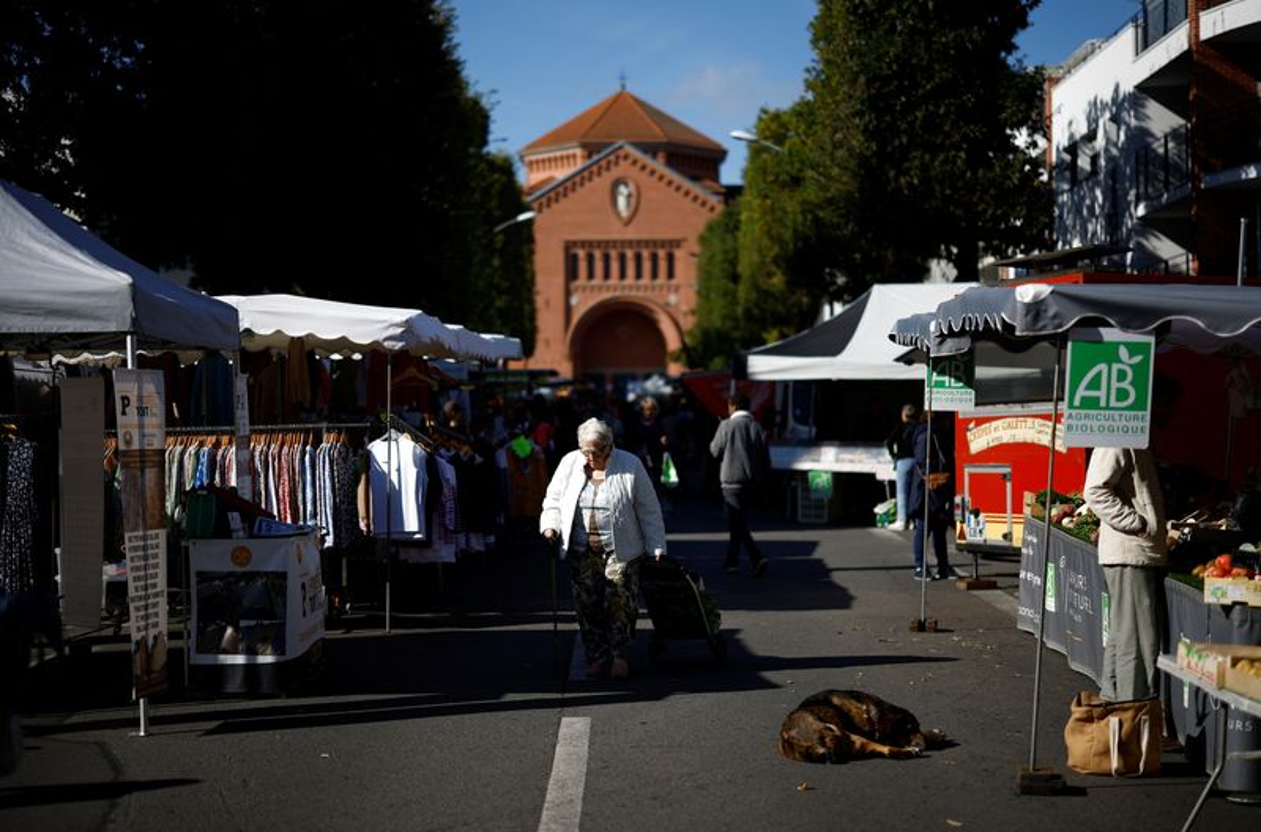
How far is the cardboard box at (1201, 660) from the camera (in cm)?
570.7
